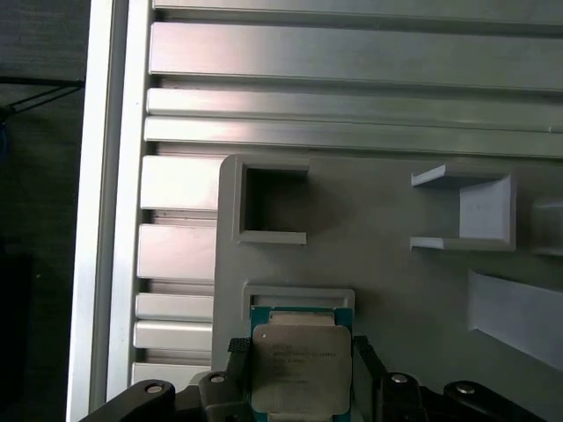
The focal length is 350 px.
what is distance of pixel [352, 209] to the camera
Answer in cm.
19.5 cm
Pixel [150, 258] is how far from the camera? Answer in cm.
20.2 cm
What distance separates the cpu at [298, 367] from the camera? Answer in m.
0.148 m
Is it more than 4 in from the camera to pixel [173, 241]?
yep
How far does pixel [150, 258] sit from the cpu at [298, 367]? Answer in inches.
4.2 in
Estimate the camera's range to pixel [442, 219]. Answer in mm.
194 mm
